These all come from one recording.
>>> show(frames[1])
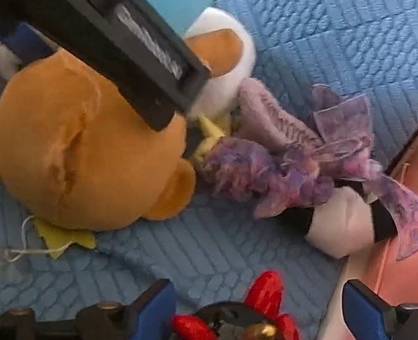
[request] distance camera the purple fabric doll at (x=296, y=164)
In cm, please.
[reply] ~27.6 centimetres
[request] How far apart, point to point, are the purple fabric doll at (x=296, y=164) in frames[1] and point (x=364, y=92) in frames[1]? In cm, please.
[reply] ~11.4 centimetres
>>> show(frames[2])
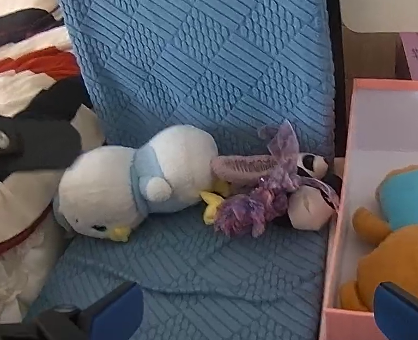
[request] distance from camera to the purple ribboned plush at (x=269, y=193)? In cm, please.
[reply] ~44.1 centimetres
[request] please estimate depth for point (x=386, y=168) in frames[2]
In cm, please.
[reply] ~49.9 centimetres
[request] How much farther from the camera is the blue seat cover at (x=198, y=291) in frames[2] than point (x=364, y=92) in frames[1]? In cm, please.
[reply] 10.9 centimetres
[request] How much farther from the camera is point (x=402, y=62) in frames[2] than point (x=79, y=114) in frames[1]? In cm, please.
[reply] 88.9 centimetres
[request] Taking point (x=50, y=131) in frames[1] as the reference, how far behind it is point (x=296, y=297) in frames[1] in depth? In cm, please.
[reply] ~8.6 centimetres
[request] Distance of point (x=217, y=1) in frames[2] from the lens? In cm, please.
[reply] ~44.9 centimetres
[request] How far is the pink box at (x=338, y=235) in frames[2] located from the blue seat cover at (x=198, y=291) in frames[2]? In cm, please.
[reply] ~18.9 centimetres
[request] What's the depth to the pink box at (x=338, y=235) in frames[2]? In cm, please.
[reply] ~32.0 centimetres
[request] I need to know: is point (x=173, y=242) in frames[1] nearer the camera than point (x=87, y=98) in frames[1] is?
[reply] no
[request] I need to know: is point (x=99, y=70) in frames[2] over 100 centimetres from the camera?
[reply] no
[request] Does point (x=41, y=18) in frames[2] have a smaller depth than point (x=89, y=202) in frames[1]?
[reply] no
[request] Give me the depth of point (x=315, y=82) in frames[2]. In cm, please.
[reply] ~45.7 centimetres
